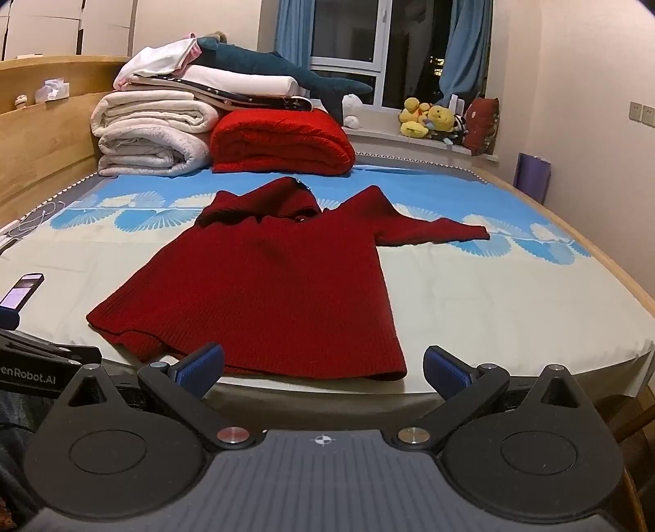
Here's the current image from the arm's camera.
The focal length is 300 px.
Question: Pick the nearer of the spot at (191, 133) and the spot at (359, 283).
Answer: the spot at (359, 283)

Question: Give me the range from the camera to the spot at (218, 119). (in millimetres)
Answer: 1155 mm

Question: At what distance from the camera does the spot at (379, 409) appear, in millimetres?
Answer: 366 mm

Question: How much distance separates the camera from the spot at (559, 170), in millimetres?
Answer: 1323 mm

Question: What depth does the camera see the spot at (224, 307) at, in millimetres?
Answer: 439 mm

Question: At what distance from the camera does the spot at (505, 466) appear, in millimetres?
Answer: 43 mm

